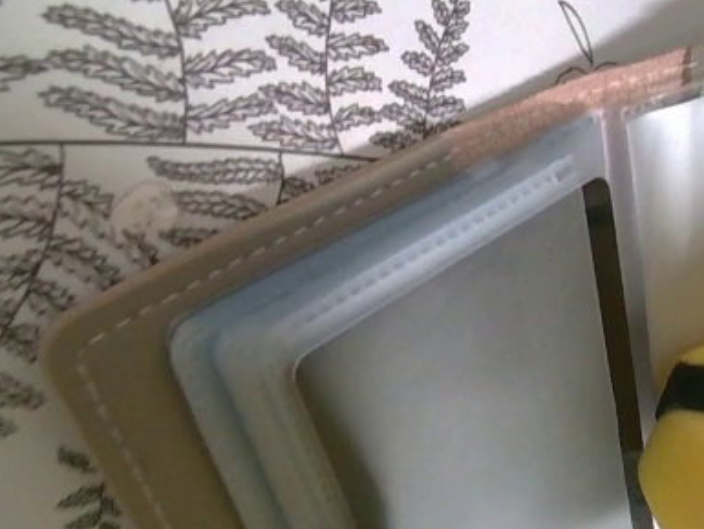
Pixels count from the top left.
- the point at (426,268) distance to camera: 4 in
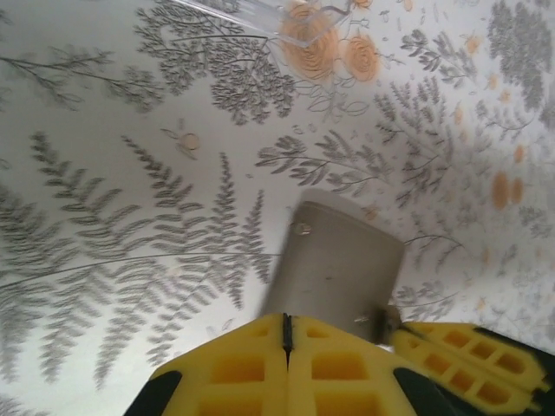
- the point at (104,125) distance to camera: 5 in
